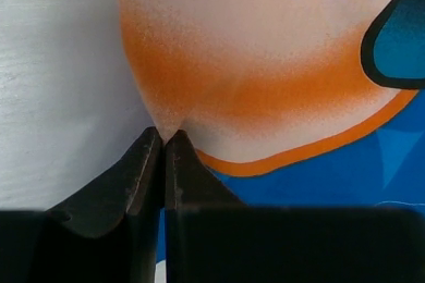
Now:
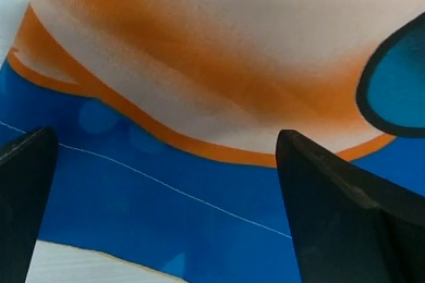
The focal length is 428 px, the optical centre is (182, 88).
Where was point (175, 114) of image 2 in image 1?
hidden
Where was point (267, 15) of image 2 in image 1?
hidden
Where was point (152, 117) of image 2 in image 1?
hidden
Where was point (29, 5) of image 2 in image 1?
out of view
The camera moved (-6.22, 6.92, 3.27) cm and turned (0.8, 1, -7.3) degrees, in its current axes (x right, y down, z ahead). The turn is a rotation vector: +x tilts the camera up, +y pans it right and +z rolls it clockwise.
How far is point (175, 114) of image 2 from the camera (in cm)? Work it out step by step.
Match in image 1: hidden, so can't triangulate
Estimated depth ≈ 16.4 cm
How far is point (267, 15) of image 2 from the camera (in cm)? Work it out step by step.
Match in image 1: hidden, so can't triangulate
Estimated depth ≈ 15.3 cm
